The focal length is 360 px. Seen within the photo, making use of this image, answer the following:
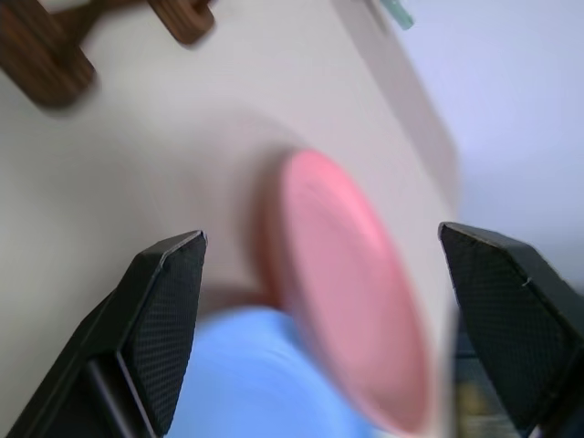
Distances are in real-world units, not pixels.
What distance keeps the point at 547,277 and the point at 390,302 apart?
10.12 inches

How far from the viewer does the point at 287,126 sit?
29.5 cm

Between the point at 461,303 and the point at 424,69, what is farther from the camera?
the point at 424,69

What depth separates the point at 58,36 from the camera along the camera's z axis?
149 mm

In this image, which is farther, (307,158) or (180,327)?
(307,158)

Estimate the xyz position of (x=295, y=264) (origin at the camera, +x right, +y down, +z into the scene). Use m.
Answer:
(0.004, 0.023, 0.186)

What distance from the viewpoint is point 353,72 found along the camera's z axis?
0.456m

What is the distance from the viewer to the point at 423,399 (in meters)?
0.244

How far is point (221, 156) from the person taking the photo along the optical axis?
225 millimetres

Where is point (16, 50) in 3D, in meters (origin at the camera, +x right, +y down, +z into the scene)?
(-0.107, -0.066, 0.141)

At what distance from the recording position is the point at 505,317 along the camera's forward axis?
0.238ft

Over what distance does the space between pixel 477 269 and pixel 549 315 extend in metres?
0.022

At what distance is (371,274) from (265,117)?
16.2 cm

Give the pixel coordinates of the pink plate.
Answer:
(348, 291)

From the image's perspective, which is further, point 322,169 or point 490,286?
point 322,169

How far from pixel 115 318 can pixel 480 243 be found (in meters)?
0.077

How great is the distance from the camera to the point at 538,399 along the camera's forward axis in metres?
0.065

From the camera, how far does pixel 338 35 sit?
449mm
